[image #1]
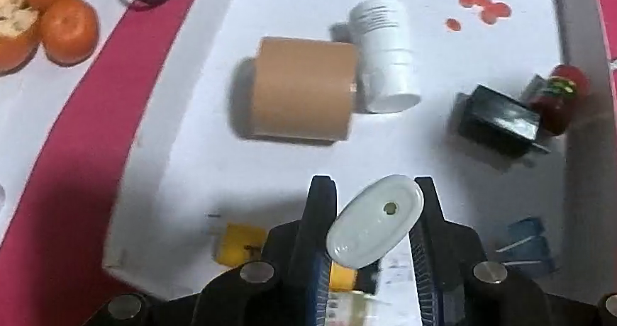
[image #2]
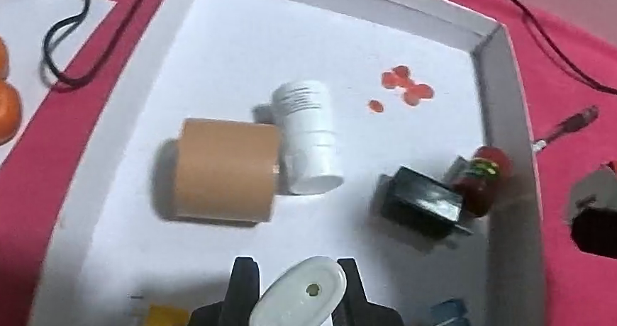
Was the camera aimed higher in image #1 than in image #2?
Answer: no
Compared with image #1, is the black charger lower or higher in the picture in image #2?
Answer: lower
